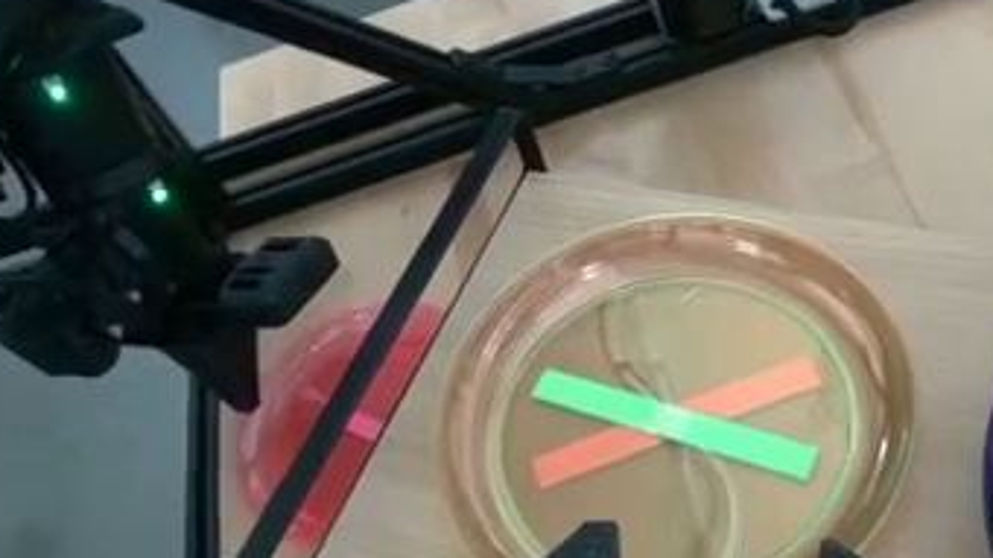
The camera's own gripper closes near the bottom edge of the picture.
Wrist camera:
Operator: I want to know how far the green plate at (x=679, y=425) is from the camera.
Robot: approximately 31.0 cm
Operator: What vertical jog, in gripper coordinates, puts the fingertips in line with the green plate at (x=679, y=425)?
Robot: 6.3 cm down
